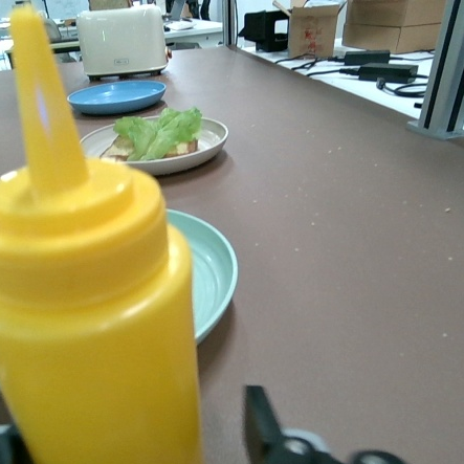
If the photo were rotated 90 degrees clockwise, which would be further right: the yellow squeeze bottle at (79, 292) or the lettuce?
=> The lettuce.
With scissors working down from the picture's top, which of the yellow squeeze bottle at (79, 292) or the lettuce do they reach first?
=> The lettuce.
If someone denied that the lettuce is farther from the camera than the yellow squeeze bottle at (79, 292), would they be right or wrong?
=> Wrong.
